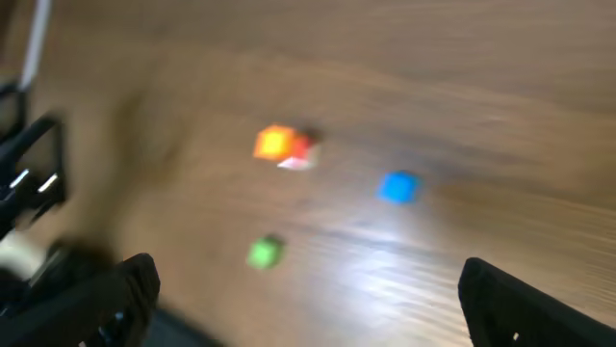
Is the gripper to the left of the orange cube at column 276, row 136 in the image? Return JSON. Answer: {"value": false}
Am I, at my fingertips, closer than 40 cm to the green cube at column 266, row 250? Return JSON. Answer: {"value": true}
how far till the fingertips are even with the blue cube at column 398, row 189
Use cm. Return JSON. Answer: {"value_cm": 19.6}
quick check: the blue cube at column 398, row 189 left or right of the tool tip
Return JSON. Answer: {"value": "right"}
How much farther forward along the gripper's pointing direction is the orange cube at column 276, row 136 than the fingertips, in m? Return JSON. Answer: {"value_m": 0.230}
